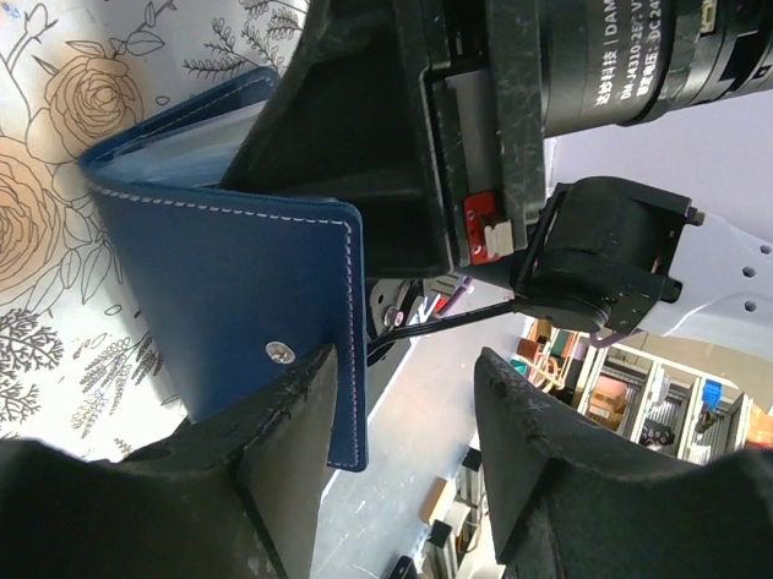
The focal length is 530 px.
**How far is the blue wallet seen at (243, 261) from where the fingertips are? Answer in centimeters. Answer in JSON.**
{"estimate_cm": 5.0}

